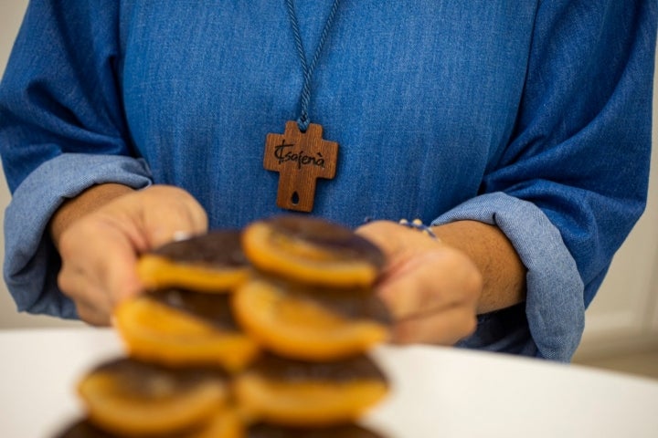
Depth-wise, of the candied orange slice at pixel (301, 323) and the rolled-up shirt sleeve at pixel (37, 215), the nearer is the candied orange slice.
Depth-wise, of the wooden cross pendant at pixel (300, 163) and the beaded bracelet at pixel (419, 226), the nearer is the beaded bracelet.
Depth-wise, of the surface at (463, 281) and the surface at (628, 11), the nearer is the surface at (463, 281).
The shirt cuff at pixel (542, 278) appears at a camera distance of 83.1 cm.
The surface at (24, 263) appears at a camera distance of 86.4 cm.
